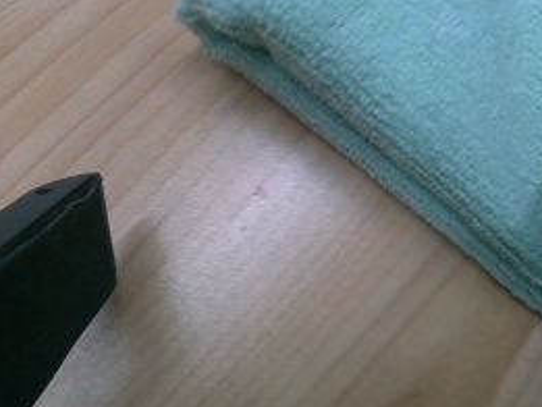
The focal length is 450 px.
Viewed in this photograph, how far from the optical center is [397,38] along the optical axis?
0.085 m

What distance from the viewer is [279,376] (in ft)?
0.308

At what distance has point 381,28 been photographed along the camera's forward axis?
85 mm

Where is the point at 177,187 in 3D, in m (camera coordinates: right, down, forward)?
(-0.022, -0.004, 0.108)

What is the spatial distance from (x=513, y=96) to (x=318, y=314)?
2.36 inches

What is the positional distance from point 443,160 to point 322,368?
49 mm

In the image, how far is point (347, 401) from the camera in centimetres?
9.2

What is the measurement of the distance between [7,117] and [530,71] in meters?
0.122

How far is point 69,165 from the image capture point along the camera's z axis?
112mm

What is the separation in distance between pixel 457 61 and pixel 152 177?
0.072 meters

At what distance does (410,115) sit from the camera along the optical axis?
0.082 m

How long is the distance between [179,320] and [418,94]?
0.221ft

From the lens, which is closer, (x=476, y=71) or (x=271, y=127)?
(x=476, y=71)

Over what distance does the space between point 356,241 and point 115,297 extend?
5.4 cm

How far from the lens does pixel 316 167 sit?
10.7 centimetres

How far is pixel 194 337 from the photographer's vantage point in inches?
3.83

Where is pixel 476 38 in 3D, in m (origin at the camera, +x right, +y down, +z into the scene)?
(0.041, -0.033, 0.087)

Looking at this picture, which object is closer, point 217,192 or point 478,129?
point 478,129

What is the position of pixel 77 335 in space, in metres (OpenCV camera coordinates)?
(-0.032, 0.022, 0.078)

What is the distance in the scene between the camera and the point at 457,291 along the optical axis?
0.096 metres

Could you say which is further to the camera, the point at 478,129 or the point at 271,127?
the point at 271,127
